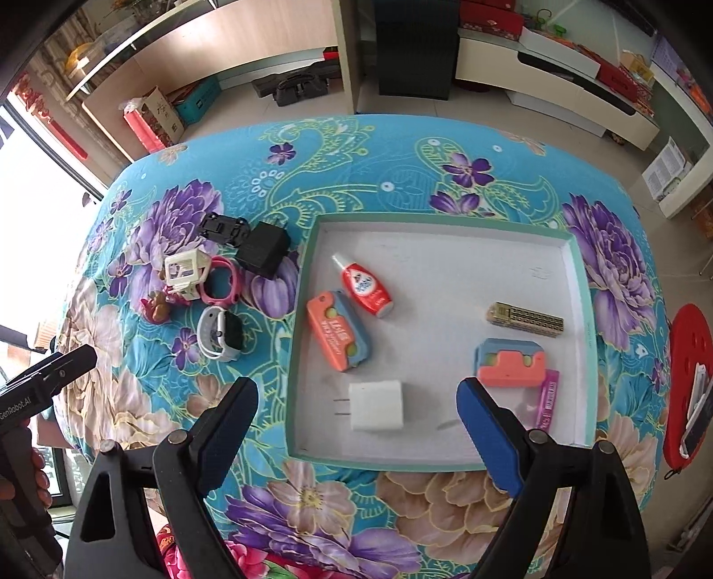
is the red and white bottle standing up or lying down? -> lying down
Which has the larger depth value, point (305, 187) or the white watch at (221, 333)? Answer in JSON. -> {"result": "point (305, 187)"}
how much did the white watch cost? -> can't tell from a photo
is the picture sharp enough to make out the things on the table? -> yes, the things on the table are clear enough to make out, though small print is hard to read.
